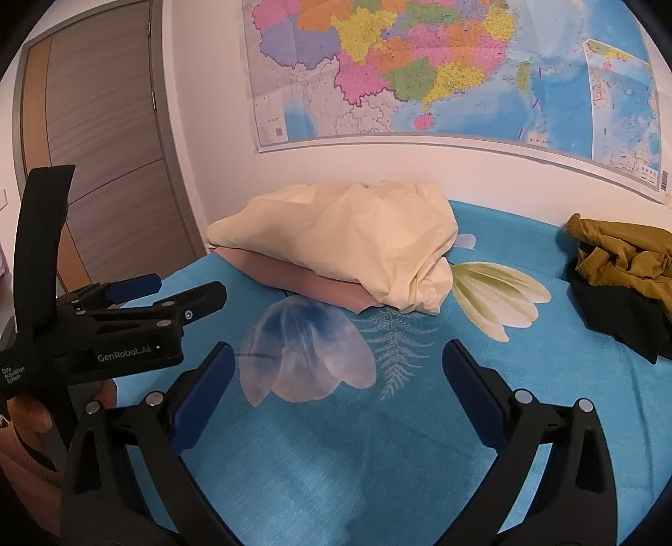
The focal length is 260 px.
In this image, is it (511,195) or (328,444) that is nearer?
(328,444)

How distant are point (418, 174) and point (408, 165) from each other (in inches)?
0.96

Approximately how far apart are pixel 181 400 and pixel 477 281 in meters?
0.291

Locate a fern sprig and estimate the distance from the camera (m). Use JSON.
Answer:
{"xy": [395, 349], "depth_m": 0.213}

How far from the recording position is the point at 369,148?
43.2cm

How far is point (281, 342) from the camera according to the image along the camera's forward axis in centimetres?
23.5

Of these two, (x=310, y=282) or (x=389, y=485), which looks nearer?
(x=389, y=485)

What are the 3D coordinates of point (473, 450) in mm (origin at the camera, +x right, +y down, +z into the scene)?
(91, 117, 123)

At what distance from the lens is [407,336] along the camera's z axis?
22.2cm

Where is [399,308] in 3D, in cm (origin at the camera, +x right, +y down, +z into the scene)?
(5.8, 3.2, 23.3)

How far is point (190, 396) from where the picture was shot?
0.069 meters

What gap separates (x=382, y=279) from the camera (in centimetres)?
23.6

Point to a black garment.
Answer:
(622, 311)

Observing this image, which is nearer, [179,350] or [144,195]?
[179,350]

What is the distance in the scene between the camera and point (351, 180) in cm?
50.8

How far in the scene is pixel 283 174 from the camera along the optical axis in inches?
25.04

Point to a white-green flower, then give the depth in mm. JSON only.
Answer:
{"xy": [500, 294], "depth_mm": 238}

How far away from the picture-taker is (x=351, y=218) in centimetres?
26.6

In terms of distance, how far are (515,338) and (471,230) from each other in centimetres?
22.9

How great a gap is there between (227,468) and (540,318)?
30.7 centimetres
